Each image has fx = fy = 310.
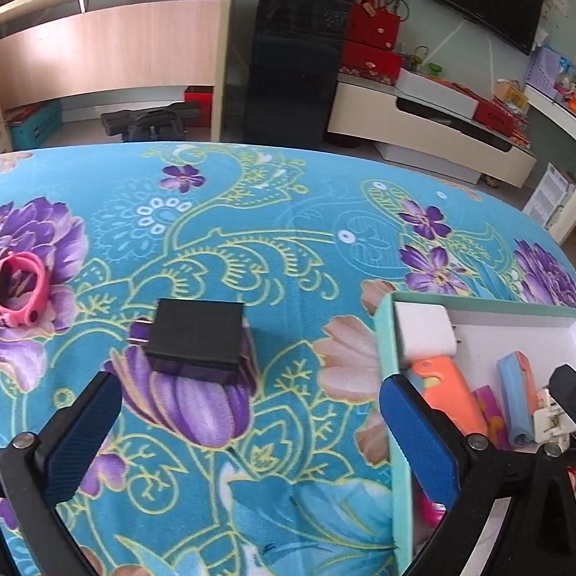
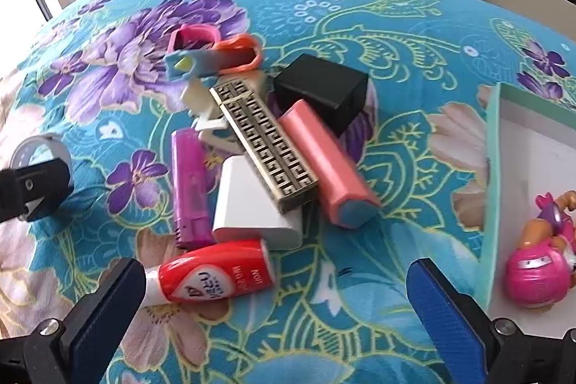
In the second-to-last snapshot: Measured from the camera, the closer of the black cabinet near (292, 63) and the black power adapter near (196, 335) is the black power adapter.
